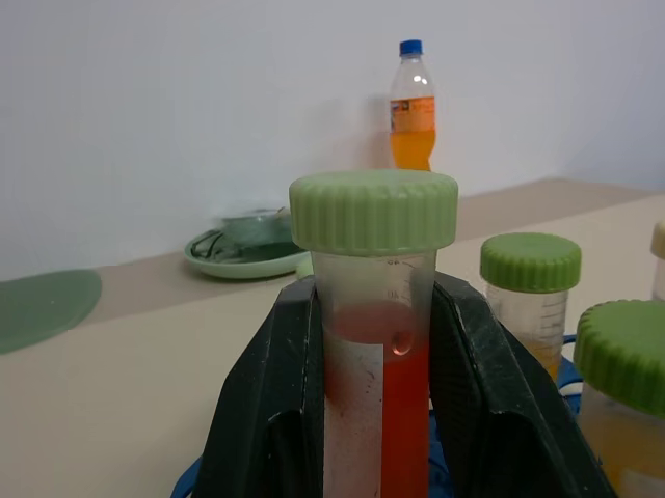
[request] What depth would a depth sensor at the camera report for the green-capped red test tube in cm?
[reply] 7.9
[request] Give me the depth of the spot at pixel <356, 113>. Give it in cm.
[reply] 61.4
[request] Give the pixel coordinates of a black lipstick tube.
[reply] Not found.
